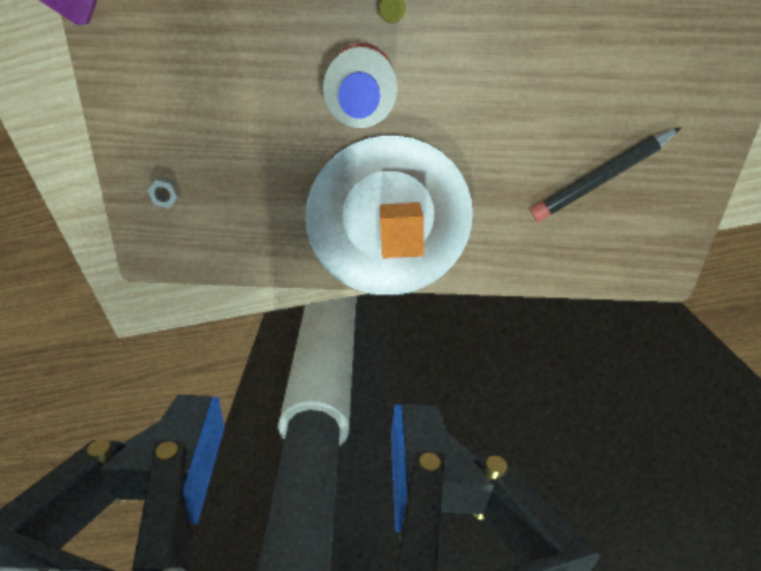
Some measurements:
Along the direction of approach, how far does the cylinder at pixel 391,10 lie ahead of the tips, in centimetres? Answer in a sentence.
To be level with the cylinder at pixel 391,10, the gripper must still advance 38.3 cm.
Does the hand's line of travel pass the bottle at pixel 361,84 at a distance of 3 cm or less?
Yes
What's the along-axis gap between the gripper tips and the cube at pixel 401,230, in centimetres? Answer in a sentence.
The approach depth from the fingertips to the cube at pixel 401,230 is about 34.7 cm.
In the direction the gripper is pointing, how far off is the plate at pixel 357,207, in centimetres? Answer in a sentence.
The gripper's remaining advance to be level with the plate at pixel 357,207 is 38.9 cm.
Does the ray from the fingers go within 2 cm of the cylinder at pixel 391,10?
No
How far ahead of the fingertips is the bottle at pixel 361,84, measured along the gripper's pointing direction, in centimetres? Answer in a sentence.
The bottle at pixel 361,84 lies ahead of the gripper tips, along the gripper axis, by 29.3 cm.
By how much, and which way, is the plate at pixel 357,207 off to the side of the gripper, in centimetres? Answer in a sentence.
The TCP must translate sideways to align with the plate at pixel 357,207, by 0.6 cm right.
